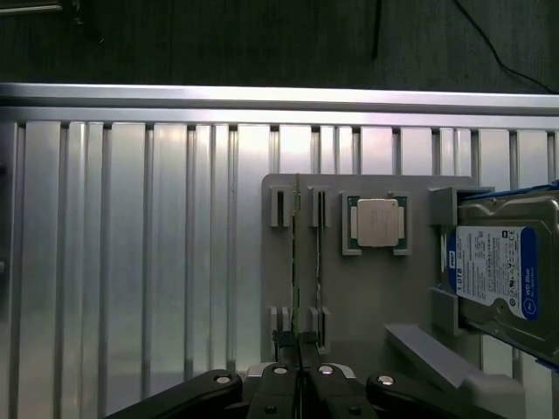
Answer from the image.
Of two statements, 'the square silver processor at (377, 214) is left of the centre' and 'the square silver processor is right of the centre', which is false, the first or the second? The first
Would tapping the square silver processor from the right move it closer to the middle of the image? Yes
